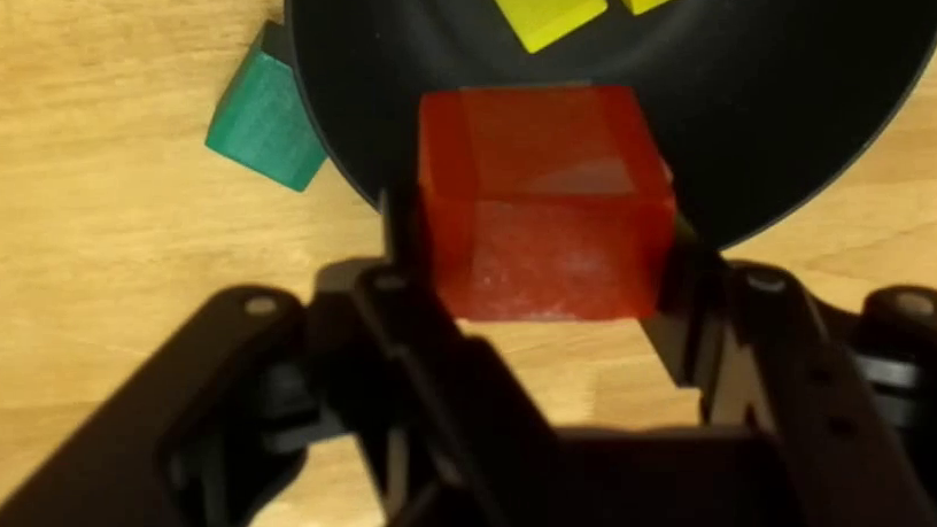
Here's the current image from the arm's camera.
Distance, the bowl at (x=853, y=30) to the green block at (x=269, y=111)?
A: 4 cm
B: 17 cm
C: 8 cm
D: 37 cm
B

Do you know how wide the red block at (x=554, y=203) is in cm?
4 cm

